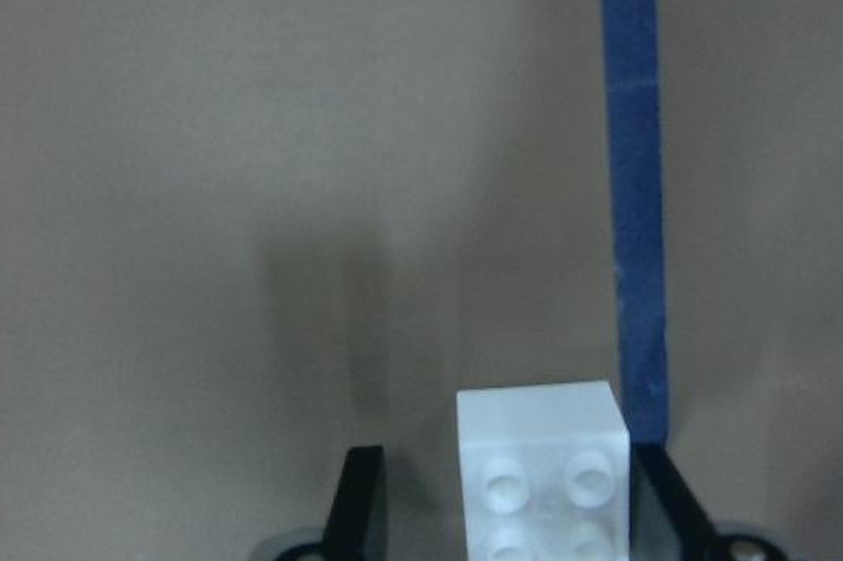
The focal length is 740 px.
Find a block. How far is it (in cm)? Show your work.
Location: (543, 448)
Edges: (463, 488), (626, 477)
Size in pixels = √((626 − 463)² + (488 − 477)²) = 163 px
Physical size ≈ 3.1 cm
Distance from the camera = focal length × physical size ÷ size in pixels = 740 × 3.1 ÷ 163 = 14.1 cm
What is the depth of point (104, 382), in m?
0.155
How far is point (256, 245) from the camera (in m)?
0.146
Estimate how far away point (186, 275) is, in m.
0.148
